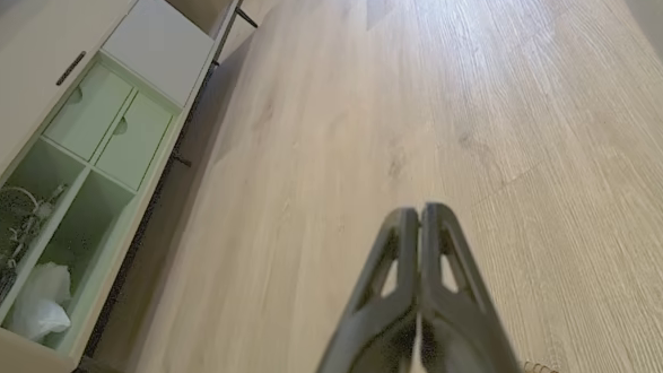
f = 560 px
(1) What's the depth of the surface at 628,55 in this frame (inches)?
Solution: about 29.1 in
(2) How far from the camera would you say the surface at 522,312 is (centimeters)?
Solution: about 65.6 cm
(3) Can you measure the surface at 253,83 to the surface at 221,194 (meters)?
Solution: about 0.638 m
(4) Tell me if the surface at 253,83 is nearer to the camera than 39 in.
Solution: no
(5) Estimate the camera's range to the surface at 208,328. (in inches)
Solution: about 51.3 in
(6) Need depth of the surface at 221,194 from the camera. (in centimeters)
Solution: about 173.8 cm
